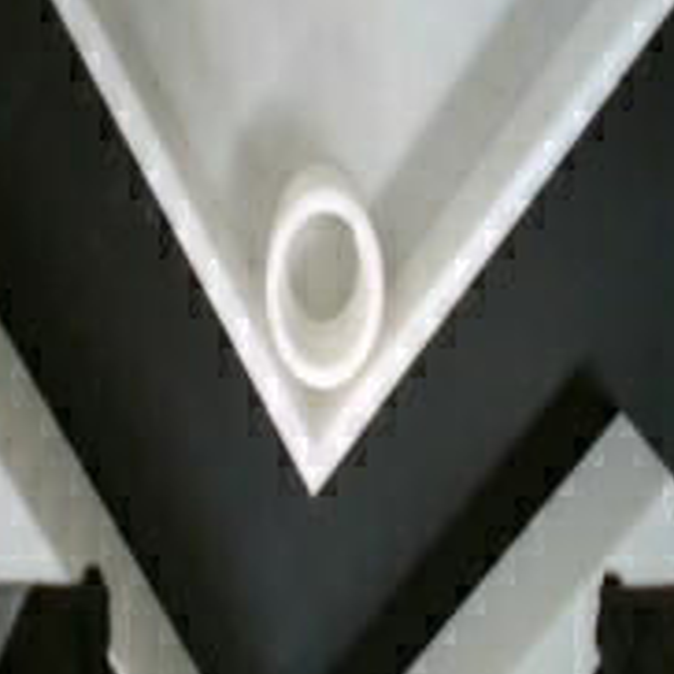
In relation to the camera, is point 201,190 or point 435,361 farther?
point 435,361

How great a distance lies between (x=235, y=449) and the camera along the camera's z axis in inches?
7.77

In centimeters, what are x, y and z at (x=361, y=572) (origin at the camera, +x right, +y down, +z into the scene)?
(0.8, 4.7, 21.0)

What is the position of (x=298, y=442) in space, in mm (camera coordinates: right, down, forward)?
(-11, 17, 167)

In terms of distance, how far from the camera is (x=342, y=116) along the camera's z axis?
0.591 ft

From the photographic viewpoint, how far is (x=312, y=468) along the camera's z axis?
0.168 metres

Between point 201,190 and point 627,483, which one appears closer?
point 201,190

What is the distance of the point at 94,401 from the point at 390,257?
101 millimetres

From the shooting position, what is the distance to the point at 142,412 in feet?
0.630

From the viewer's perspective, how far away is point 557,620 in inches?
7.45

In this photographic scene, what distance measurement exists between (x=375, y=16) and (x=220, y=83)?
0.159 ft

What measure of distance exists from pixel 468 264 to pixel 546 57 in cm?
5.0

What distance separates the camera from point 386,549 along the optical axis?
0.685 ft

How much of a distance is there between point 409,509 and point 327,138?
3.09 inches

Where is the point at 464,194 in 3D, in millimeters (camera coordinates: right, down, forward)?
(40, -25, 183)

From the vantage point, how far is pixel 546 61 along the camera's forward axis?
0.182m

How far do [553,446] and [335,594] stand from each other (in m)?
0.082

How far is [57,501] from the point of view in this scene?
0.177 meters

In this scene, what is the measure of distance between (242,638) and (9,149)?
0.119 meters

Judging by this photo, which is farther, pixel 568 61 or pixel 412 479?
pixel 412 479

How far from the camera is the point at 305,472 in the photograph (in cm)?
16.8
